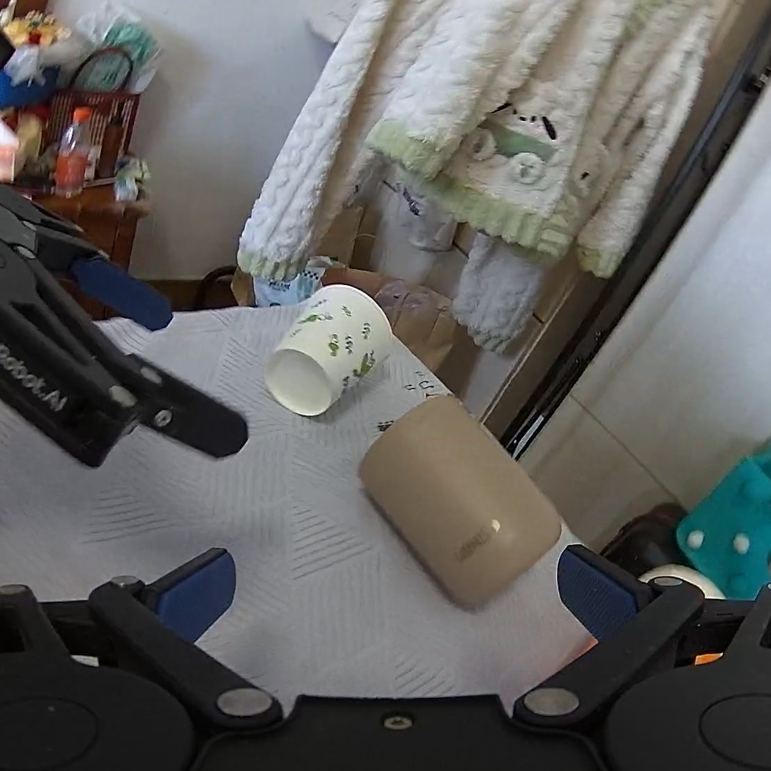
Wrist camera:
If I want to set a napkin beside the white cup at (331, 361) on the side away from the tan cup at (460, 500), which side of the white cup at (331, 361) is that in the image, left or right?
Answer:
left
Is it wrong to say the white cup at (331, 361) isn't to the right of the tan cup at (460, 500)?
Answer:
no
